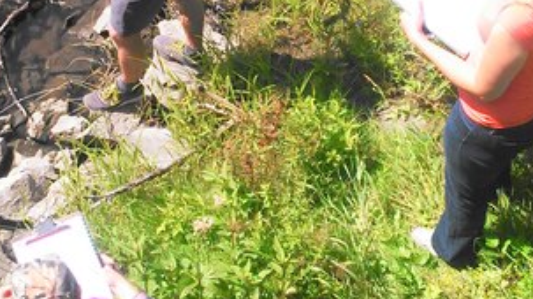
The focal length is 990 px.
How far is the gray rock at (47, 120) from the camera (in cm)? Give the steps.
Edges: (60, 99), (32, 140)
Physical span: about 27.3 cm
Span in the image = sqrt((60 - 32)^2 + (140 - 99)^2) = 50 px
Distance from the camera = focal length * physical span / span in the image = 990 * 27.3 / 50 = 540.5 cm
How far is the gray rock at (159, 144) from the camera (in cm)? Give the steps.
Edges: (137, 127), (173, 163)
Physical span: about 25.1 cm
Span in the image = sqrt((173 - 137)^2 + (163 - 127)^2) = 51 px
Distance from the camera = focal length * physical span / span in the image = 990 * 25.1 / 51 = 487.2 cm
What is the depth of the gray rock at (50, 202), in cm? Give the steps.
Edges: (64, 181), (30, 221)
Physical span: about 25.8 cm
Span in the image = sqrt((64 - 30)^2 + (221 - 181)^2) = 52 px
Distance from the camera = focal length * physical span / span in the image = 990 * 25.8 / 52 = 491.2 cm
